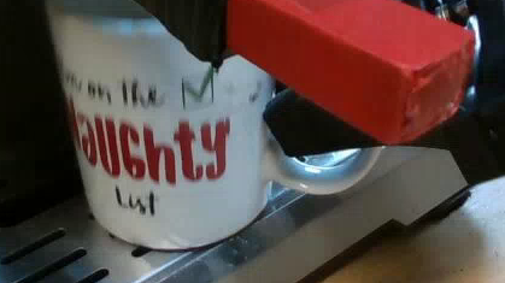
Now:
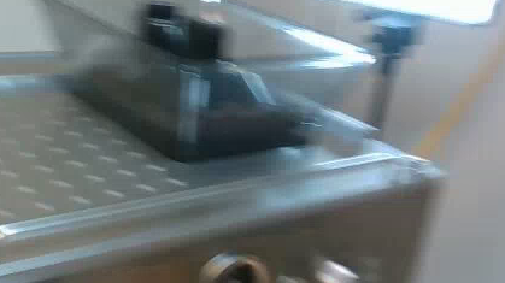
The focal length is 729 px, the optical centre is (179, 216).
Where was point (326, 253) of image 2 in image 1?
out of view
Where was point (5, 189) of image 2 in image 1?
out of view
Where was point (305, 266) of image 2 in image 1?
out of view
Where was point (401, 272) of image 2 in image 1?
out of view
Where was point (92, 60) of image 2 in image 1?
out of view
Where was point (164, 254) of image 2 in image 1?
out of view
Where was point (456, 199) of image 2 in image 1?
out of view
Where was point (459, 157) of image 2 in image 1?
out of view
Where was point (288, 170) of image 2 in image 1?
out of view
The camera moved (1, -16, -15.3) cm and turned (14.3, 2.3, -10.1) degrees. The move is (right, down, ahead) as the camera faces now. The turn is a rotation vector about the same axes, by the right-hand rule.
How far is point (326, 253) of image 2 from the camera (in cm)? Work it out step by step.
Match in image 1: out of view, so can't triangulate
Estimated depth ~ 38.3 cm
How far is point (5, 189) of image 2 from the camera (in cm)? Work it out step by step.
Match in image 1: out of view, so can't triangulate
Estimated depth ~ 32.7 cm
